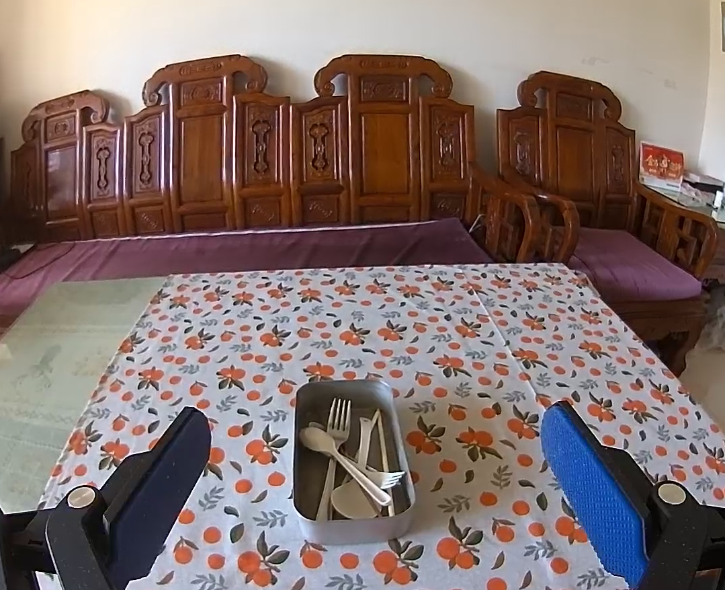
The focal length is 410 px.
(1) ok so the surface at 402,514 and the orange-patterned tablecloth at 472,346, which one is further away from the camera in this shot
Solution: orange-patterned tablecloth at 472,346
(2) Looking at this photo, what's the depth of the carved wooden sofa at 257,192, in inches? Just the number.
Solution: 59.2
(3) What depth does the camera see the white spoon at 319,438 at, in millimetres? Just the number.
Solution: 474
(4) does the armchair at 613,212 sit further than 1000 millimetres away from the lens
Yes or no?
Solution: yes
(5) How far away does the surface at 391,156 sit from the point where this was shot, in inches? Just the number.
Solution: 59.0
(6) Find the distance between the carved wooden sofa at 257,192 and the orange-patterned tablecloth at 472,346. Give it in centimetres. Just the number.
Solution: 111.3
